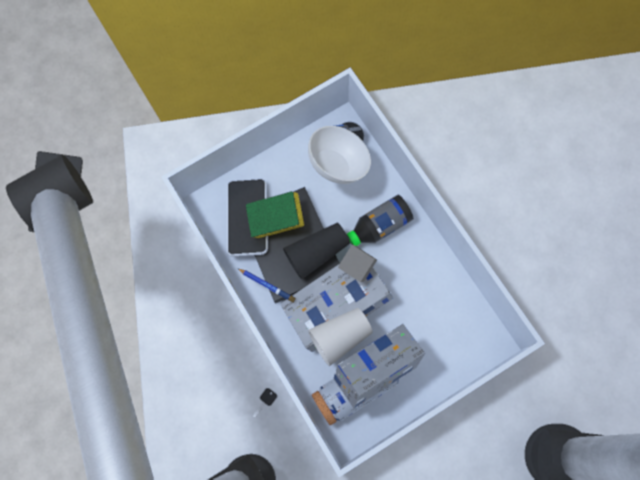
(1) In this picture, how far from the camera is the cube located at <357, 263> (meters)?
Solution: Its depth is about 1.20 m.
(2) How far is the cube located at <357, 263> to the box located at <333, 300> (meters)?
Solution: approx 0.09 m
(3) What's the depth to the key located at <266, 399> (meters)?
Solution: It's about 1.27 m away.
(4) Camera distance of the cup located at <316, 249> (meters)?
Solution: The depth is 1.25 m.
(5) Work out how far the box located at <333, 300> is from the camera's viewpoint. Give it in meters.
Solution: About 1.24 m from the camera.
